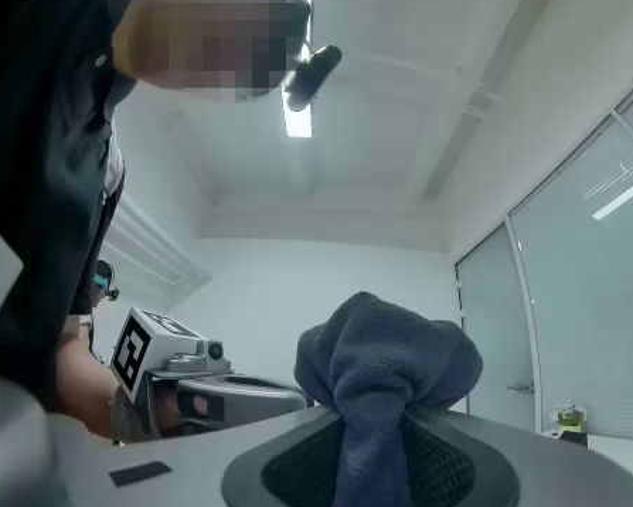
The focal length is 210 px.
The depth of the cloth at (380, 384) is 0.08 m.
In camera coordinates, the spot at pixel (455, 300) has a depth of 1.89 m.
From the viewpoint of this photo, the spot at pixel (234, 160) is 2.65 m away.
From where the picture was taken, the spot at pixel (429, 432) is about 0.05 m away.
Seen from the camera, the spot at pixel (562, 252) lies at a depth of 0.73 m.
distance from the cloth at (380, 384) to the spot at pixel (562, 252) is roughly 1.52 m
